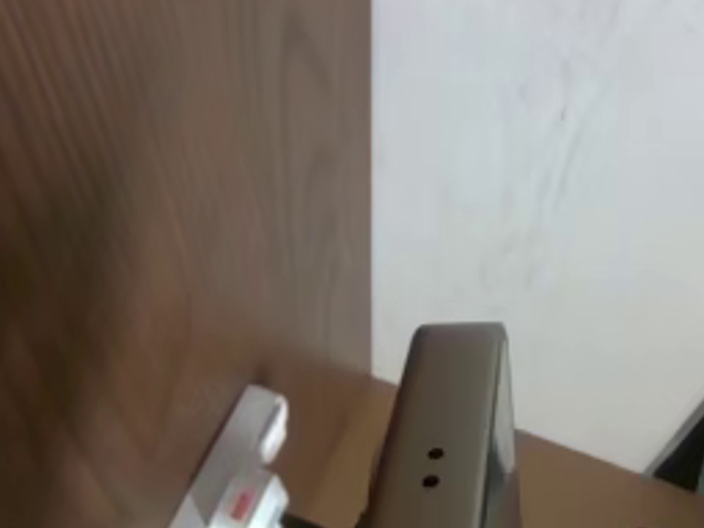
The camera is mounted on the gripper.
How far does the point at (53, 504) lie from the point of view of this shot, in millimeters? Estimated at 460 millimeters.
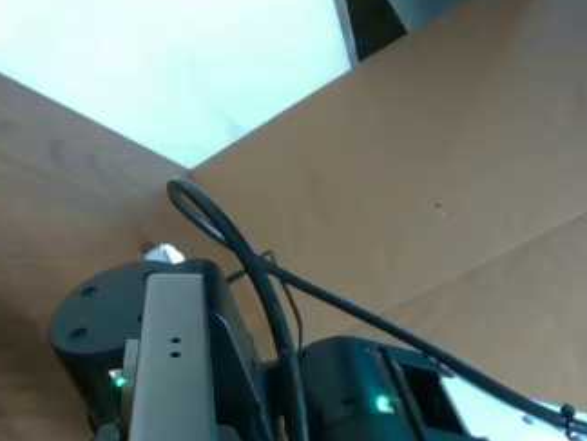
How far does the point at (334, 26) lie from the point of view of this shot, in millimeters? Estimated at 945 millimeters.
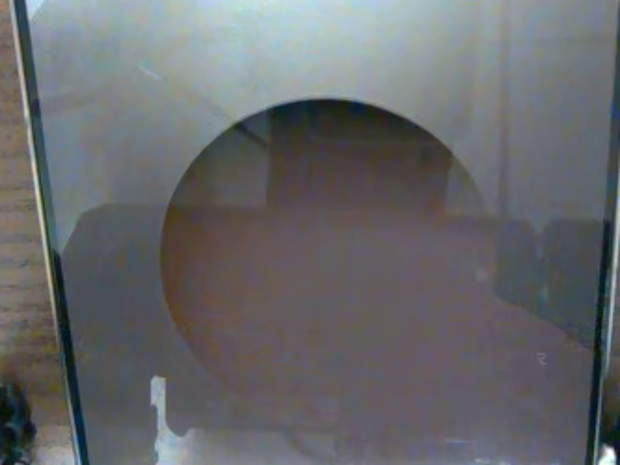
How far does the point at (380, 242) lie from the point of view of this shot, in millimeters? Estimated at 82 millimeters.
